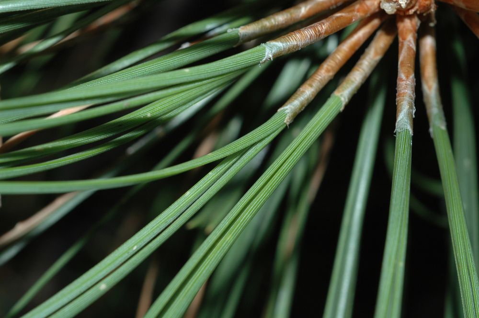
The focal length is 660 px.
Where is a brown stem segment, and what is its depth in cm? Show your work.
Pixel: (406, 72)
Opposite edges: (403, 130), (408, 16)
Size in pixels = √((408 − 403)² + (130 − 16)²) = 114 px
Physical size ≈ 1.3 cm
Depth = focal length × physical size ÷ size in pixels = 660 × 1.3 ÷ 114 = 7.5 cm
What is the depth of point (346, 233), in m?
0.092
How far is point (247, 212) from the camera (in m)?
0.070
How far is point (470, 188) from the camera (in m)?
0.100
